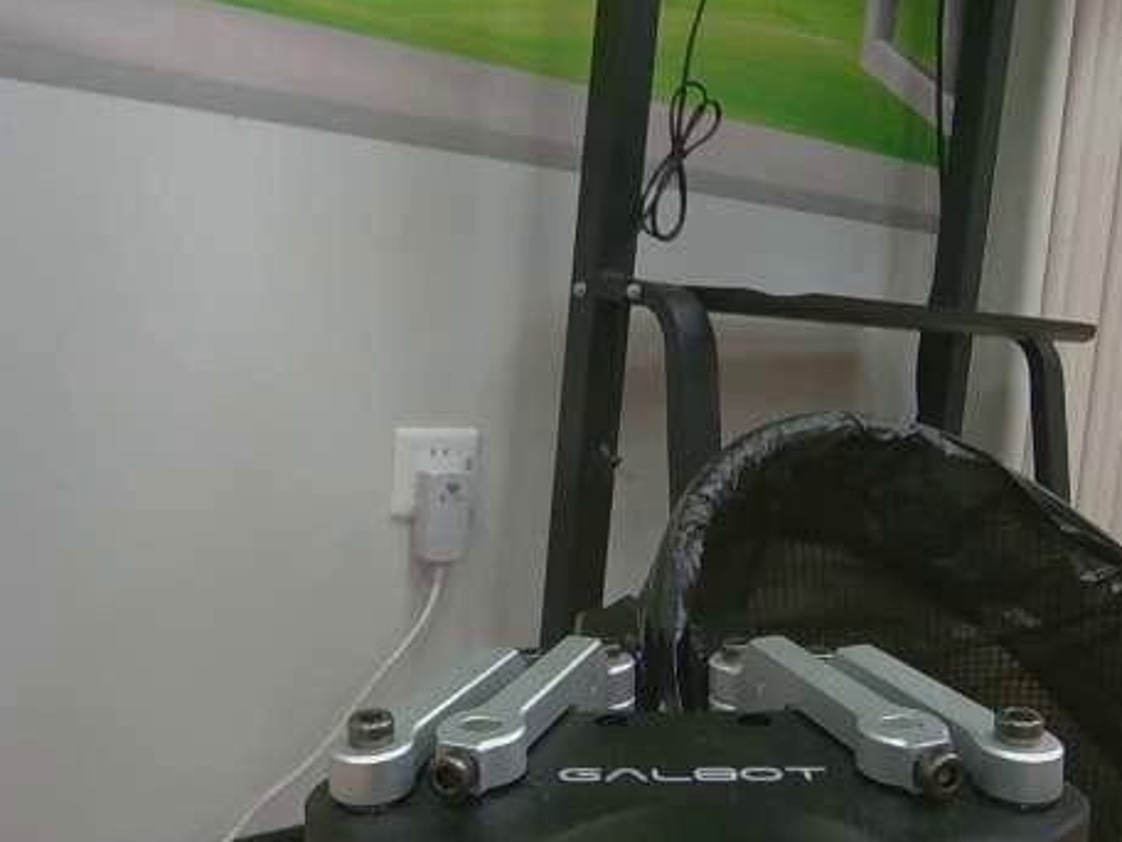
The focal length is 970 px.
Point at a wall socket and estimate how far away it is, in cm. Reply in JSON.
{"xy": [436, 451], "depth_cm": 90.9}
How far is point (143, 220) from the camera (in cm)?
75.0
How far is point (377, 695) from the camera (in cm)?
91.8
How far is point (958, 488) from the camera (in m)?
0.298
